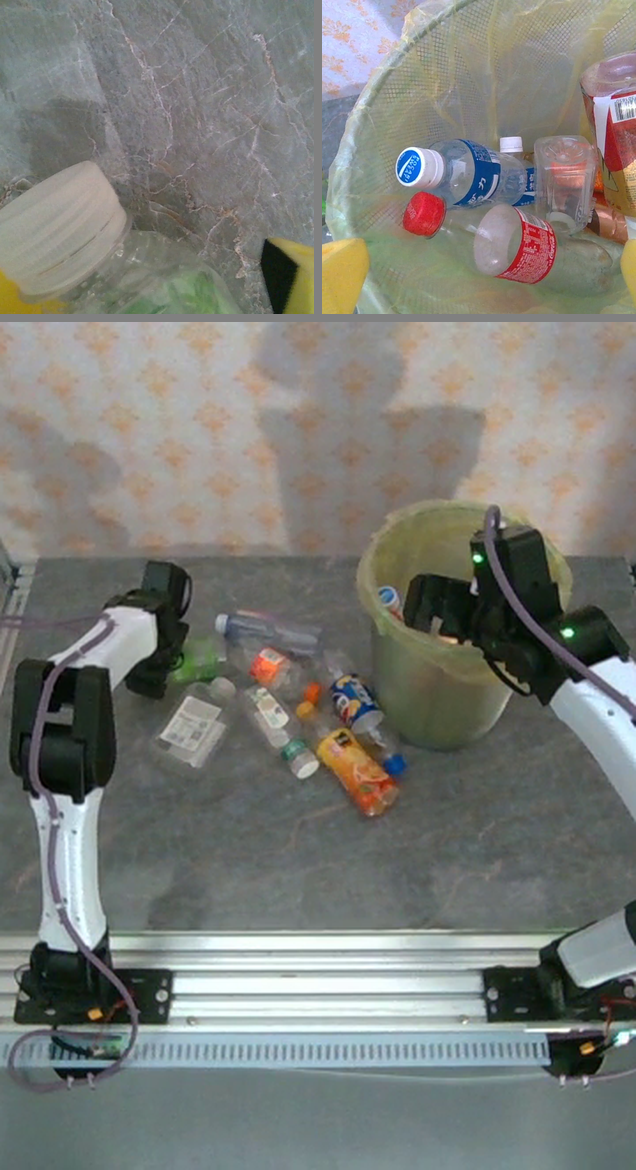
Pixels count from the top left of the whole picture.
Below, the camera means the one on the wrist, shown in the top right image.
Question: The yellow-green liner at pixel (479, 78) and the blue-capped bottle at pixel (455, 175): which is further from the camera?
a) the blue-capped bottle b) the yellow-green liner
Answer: b) the yellow-green liner

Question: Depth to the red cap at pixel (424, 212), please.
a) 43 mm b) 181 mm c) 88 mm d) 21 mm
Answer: b) 181 mm

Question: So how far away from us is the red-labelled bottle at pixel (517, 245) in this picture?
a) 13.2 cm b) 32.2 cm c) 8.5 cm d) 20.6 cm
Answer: d) 20.6 cm

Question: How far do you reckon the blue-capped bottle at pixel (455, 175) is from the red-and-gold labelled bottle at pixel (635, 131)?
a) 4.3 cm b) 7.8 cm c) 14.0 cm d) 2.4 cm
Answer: c) 14.0 cm

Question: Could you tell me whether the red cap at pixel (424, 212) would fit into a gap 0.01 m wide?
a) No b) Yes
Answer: a) No

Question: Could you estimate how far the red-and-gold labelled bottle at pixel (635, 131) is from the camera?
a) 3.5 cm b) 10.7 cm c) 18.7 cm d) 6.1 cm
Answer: c) 18.7 cm

